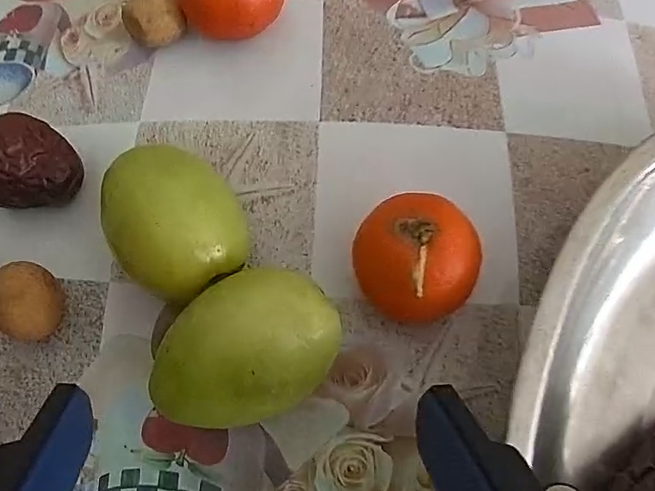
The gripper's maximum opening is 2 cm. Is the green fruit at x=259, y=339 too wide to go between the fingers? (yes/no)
yes
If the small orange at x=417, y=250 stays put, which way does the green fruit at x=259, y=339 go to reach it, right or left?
right
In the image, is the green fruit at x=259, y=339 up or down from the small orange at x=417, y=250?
down
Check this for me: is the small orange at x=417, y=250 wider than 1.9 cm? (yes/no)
yes
